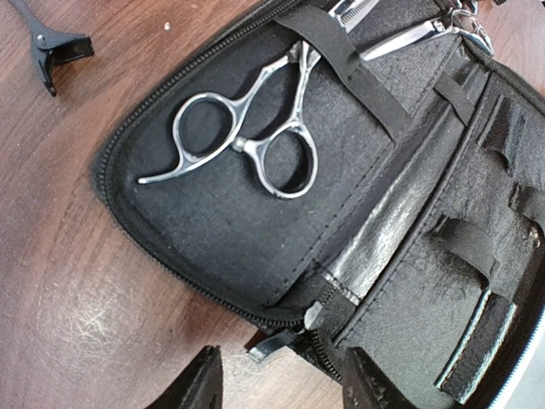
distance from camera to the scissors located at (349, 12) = 11.0 cm
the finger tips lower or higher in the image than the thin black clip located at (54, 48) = lower
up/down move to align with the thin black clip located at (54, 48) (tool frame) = up: 11.4 cm
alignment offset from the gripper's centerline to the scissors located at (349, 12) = right: 3.1 cm / up: 12.7 cm
